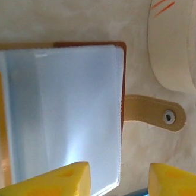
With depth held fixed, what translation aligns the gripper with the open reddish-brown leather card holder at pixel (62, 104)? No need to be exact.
left 3 cm, up 1 cm
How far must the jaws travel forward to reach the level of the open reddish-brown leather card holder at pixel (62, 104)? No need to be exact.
~4 cm
